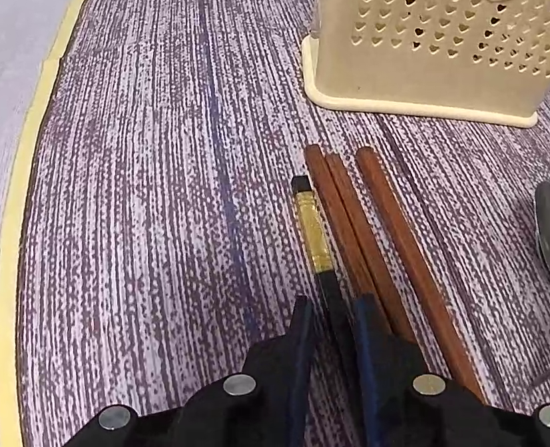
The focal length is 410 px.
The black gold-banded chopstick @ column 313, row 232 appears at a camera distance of 14.4cm.
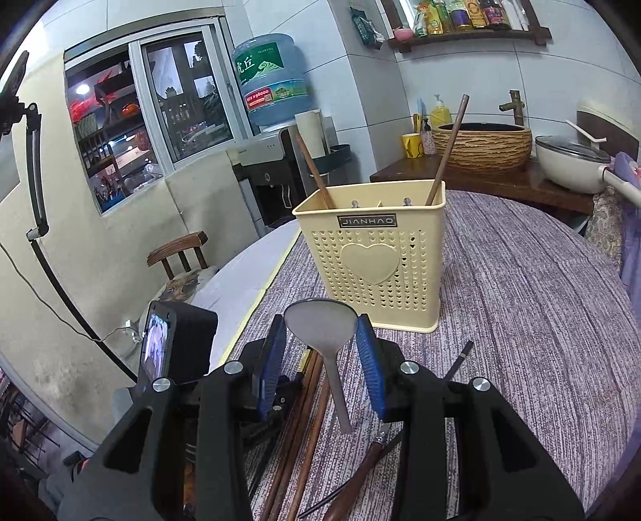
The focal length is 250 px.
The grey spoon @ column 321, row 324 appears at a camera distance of 12.8cm.
